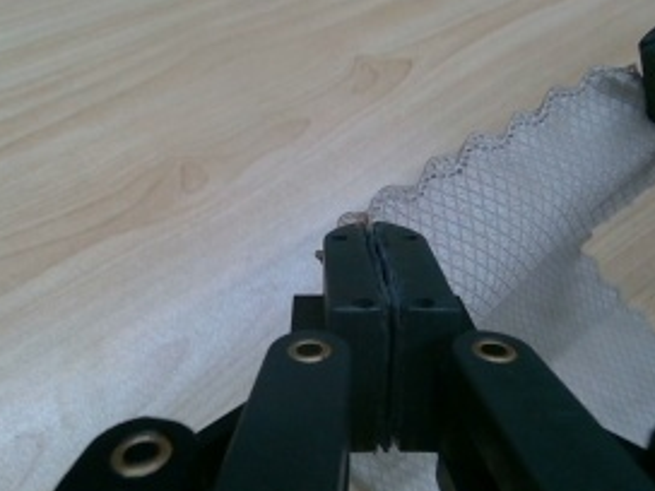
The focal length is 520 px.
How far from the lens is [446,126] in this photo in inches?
9.51

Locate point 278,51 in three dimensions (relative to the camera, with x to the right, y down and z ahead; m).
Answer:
(-0.024, -0.094, 0.252)

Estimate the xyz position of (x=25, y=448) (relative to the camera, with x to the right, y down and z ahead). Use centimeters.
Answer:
(-9.1, 6.1, 15.5)

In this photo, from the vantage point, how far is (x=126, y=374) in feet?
0.555

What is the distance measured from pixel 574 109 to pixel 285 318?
0.112m

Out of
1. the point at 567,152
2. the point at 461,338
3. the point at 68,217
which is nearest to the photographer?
the point at 461,338

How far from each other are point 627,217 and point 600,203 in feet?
0.432

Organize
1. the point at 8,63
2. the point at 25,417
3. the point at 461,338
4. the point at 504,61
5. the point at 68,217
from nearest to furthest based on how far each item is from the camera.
the point at 461,338, the point at 25,417, the point at 68,217, the point at 8,63, the point at 504,61

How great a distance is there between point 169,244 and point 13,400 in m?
0.071

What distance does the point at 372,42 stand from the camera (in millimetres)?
264

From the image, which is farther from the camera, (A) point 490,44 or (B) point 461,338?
(A) point 490,44

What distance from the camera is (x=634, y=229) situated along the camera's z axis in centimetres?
22.6

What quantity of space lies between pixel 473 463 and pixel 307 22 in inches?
9.66

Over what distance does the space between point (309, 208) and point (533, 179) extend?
10.9cm

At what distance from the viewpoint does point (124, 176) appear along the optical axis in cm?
20.6

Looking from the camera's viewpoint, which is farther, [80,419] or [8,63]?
[8,63]

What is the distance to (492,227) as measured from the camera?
0.352 ft

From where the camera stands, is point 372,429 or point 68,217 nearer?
point 372,429

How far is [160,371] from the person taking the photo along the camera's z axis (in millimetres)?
171

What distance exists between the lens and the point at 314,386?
0.213ft

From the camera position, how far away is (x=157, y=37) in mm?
246

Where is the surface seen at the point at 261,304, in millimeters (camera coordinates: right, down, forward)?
(-24, 21, 187)

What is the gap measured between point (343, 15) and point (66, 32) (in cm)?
13.6
